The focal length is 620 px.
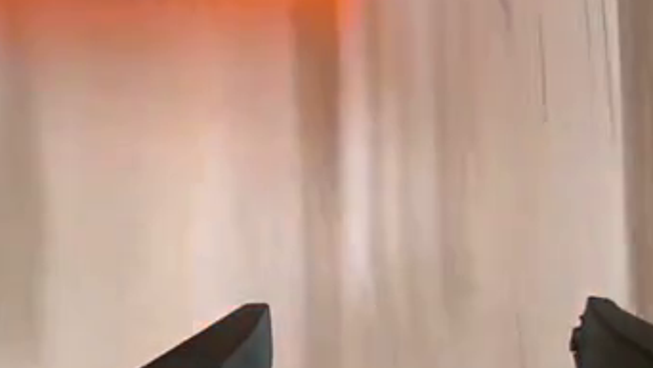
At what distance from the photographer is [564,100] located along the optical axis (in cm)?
19.4

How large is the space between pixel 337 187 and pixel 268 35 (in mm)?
56

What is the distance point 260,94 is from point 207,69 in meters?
0.020

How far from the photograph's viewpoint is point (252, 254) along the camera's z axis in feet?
0.648

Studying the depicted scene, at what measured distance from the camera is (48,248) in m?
0.206

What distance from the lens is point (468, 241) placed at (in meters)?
0.190

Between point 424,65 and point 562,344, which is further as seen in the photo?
point 424,65

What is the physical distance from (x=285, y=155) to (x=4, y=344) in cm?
10.8

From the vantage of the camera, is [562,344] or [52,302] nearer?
[562,344]

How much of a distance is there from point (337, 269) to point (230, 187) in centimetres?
4.4

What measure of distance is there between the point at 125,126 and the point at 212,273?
5.7cm

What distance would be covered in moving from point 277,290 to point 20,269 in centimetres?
8.5

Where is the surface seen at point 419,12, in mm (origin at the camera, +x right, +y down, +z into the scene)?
(31, -56, 206)

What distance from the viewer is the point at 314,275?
0.635ft

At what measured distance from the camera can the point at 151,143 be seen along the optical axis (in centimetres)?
20.8

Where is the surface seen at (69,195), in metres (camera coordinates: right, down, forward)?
(-0.083, 0.004, 0.209)

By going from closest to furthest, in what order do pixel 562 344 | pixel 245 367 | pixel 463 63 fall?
1. pixel 245 367
2. pixel 562 344
3. pixel 463 63

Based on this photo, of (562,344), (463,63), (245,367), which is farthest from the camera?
(463,63)

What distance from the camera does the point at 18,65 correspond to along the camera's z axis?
0.220m

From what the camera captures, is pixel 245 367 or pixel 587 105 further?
pixel 587 105

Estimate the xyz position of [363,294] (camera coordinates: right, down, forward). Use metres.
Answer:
(0.012, 0.034, 0.191)

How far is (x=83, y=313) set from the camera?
0.201m

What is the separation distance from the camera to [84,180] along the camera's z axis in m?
0.209
